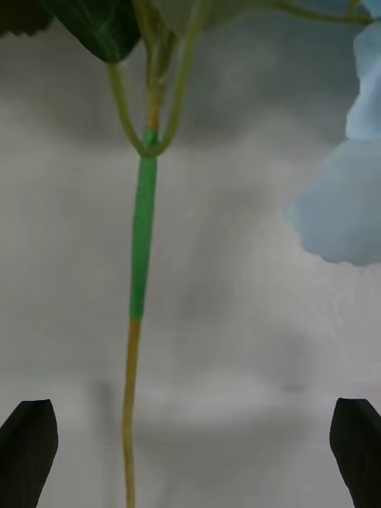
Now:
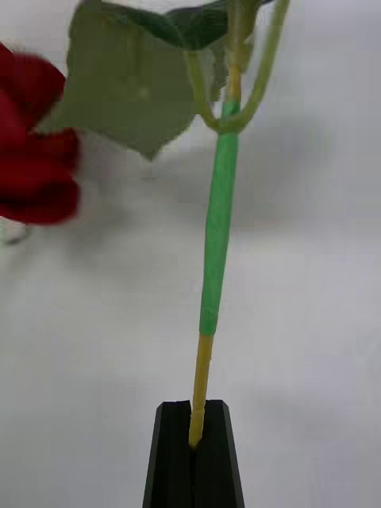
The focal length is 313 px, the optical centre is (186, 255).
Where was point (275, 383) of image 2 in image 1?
[240, 311]
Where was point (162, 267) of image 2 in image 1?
[32, 146]
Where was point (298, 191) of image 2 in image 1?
out of view
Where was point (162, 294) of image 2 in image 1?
[41, 194]
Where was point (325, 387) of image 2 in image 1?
[316, 306]
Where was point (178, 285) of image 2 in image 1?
[64, 174]
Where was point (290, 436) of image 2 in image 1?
[270, 385]
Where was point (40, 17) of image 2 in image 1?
out of view
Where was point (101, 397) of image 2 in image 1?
out of view
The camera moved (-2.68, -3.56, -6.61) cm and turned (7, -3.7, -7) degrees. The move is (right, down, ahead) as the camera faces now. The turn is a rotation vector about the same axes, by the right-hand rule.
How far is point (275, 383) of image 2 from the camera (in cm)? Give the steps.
Match in image 1: (240, 311)
Lens distortion: small
With the camera's turn undone = (240, 311) rotated by (-7, 3.7, 7) degrees = (253, 360)
Disparity in y = 360 - 383 = -23 px
Pixels from centre = 360 - 255 = 105 px
Depth = (focal length * move down - pixels from centre * move ahead) / disparity = (313 * (-3.56) - 105 * (-6.61)) / (-23) = (-1114.28 - (-694.05)) / (-23) = -420.23 / (-23) = 18.3 cm
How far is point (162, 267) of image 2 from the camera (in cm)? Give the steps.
Match in image 1: (32, 146)
Lens distortion: small
With the camera's turn undone = (32, 146) rotated by (-7, 3.7, 7) degrees = (72, 174)
Disparity in y = 174 - 267 = -93 px
Pixels from centre = 174 - 255 = -81 px
Depth = (focal length * move down - pixels from centre * move ahead) / disparity = (313 * (-3.56) - (-81) * (-6.61)) / (-93) = (-1114.28 - 535.41) / (-93) = -1649.69 / (-93) = 17.7 cm
